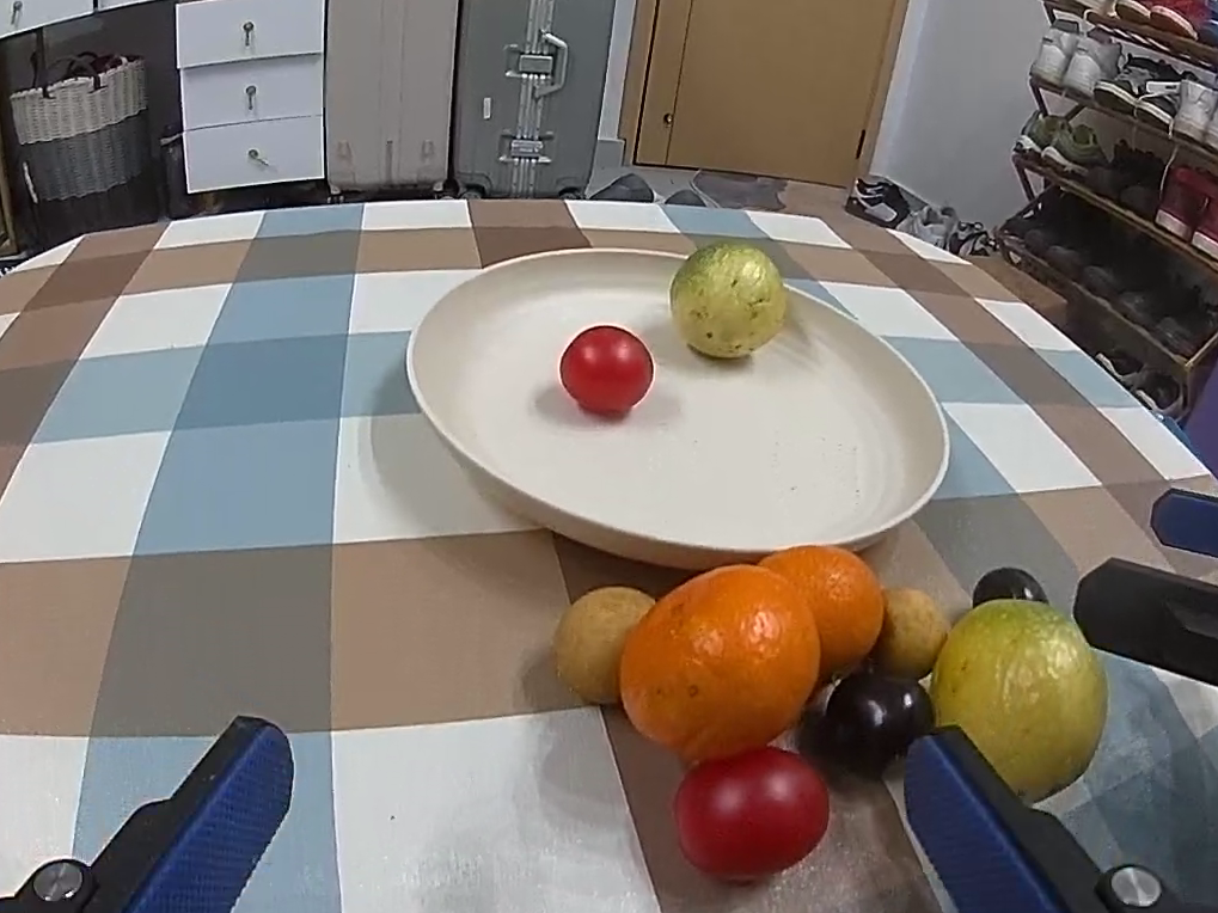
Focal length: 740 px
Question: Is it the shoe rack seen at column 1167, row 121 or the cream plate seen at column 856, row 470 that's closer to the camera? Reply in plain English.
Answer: The cream plate, it seems.

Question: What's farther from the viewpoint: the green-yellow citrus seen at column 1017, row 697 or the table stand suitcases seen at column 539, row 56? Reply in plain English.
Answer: It's the table stand suitcases.

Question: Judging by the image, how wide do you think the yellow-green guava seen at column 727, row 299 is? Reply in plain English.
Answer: Just about 5.8 cm.

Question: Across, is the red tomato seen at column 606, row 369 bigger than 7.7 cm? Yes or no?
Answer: No

